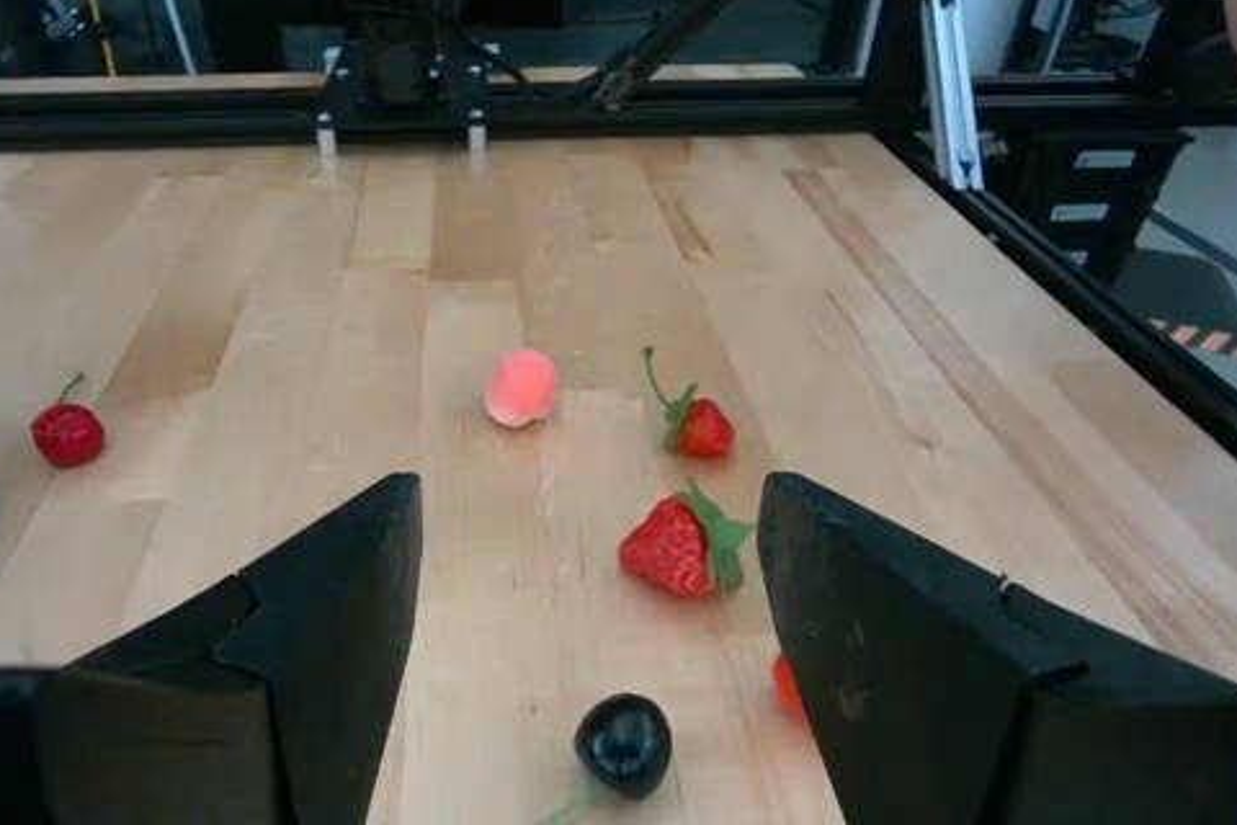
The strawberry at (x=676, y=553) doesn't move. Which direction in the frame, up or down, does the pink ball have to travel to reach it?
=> down
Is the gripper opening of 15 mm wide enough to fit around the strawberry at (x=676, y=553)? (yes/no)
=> no
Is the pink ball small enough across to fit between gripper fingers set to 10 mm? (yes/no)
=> no
